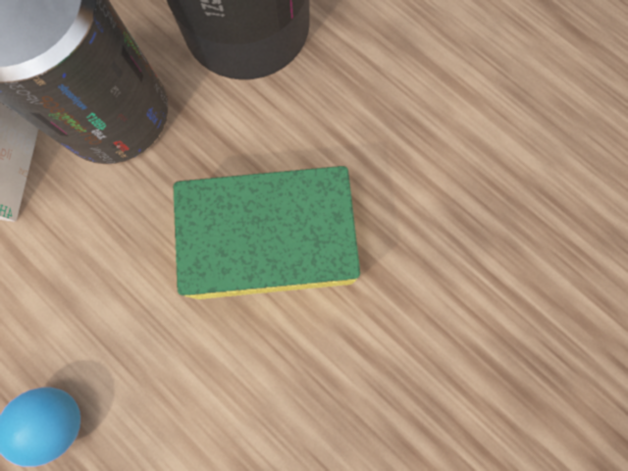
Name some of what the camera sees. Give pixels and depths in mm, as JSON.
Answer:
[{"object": "ball", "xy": [38, 426], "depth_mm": 233}]

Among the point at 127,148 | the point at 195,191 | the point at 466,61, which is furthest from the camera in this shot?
the point at 466,61

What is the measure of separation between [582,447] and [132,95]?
0.322 m

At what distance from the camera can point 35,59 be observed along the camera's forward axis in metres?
0.192

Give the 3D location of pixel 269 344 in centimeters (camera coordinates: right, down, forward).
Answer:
(-2.7, 6.6, 27.7)

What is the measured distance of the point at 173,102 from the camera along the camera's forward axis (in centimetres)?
30.7

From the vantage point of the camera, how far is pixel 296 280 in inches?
9.69

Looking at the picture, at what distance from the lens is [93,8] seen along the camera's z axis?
0.658 ft

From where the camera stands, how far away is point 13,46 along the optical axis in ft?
0.633

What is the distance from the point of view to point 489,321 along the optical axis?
0.279 metres

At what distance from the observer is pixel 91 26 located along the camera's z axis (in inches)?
7.91

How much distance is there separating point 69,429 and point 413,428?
18.9 cm

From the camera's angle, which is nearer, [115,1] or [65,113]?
[65,113]

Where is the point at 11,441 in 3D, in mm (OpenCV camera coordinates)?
(-151, 103, 230)

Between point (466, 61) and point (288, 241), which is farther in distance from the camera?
point (466, 61)

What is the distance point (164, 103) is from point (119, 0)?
0.094 meters

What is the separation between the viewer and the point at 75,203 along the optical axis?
29.4 centimetres

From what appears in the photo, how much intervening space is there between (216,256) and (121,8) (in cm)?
20.1
